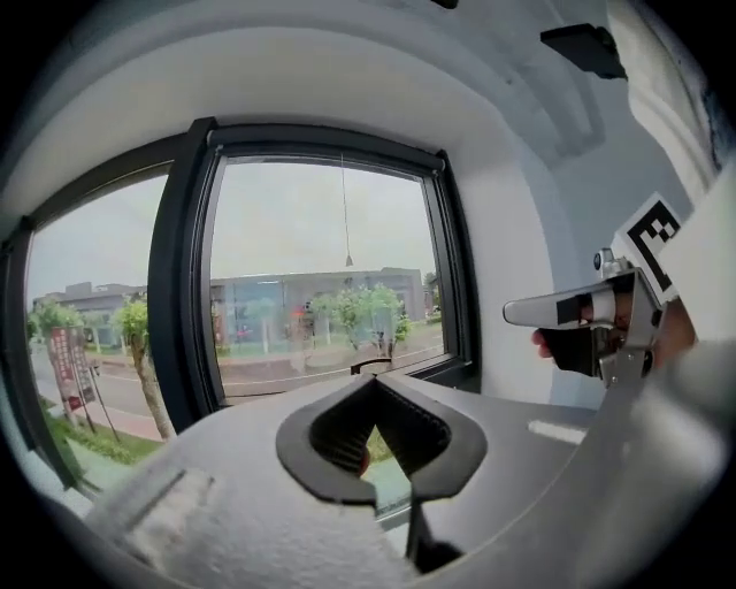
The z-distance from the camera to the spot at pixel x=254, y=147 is 0.38 m.
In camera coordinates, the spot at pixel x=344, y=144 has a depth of 0.47 m.
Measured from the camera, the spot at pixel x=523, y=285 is 0.41 m away.
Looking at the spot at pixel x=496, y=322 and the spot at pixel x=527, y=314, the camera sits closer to the spot at pixel x=527, y=314.
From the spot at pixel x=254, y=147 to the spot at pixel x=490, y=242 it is 0.80 m.
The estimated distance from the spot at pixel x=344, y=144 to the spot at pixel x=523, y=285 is 0.71 m.
